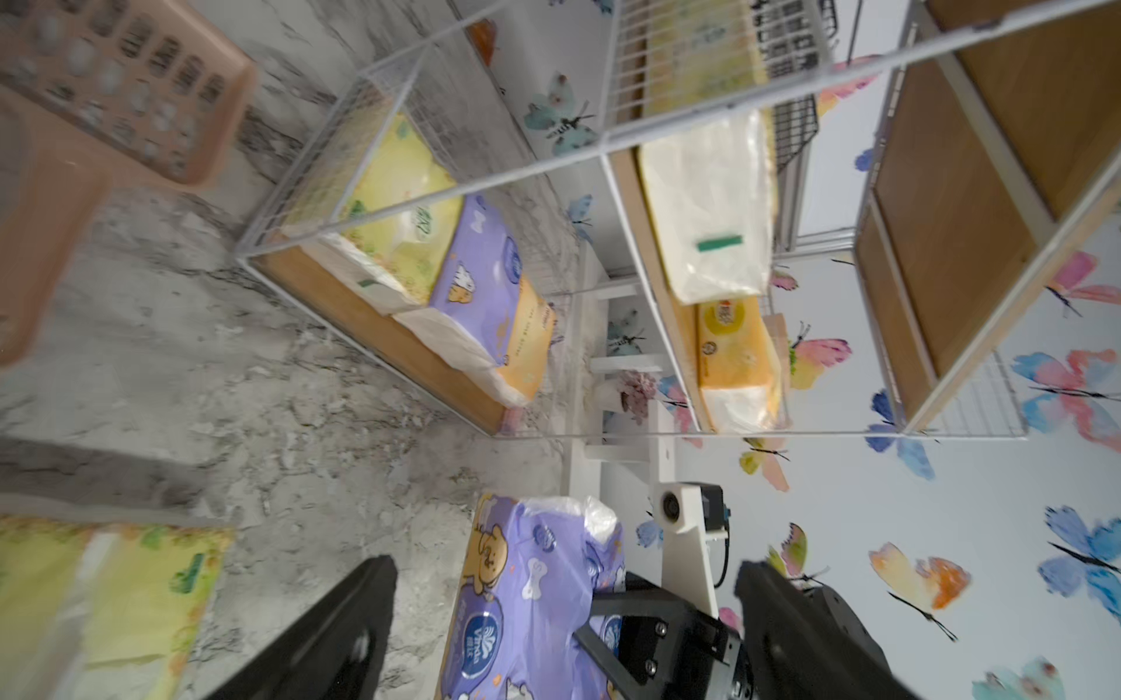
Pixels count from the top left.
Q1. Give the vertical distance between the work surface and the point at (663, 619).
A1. 0.230 m.

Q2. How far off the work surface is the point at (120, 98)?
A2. 0.000 m.

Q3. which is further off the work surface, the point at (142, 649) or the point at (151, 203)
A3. The point at (142, 649).

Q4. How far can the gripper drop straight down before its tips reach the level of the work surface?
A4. 0.240 m.

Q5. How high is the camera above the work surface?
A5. 0.282 m.

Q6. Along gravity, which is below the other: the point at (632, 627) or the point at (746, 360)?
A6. The point at (632, 627).

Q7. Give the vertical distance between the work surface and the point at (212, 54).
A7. 0.015 m.

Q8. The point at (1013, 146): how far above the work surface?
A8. 0.405 m.

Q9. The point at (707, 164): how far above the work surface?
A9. 0.274 m.

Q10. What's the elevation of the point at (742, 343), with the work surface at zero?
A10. 0.283 m.

